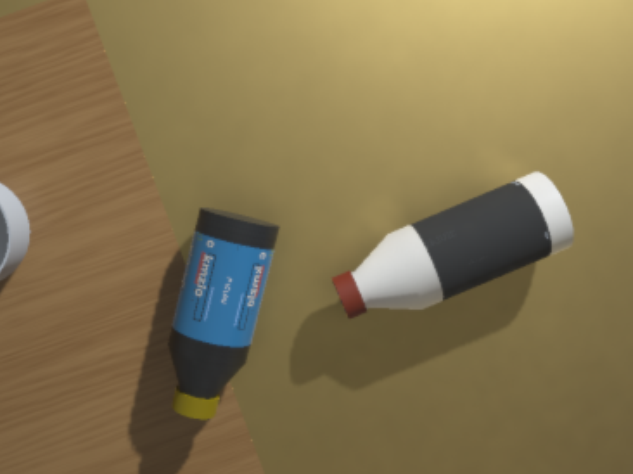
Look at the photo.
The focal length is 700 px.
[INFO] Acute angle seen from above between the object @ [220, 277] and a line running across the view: 76 deg
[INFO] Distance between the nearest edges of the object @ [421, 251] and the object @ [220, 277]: 4 cm
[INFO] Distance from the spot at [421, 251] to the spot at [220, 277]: 13 cm
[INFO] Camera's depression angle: 84 deg
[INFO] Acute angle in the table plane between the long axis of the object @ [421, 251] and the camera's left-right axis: 23 deg
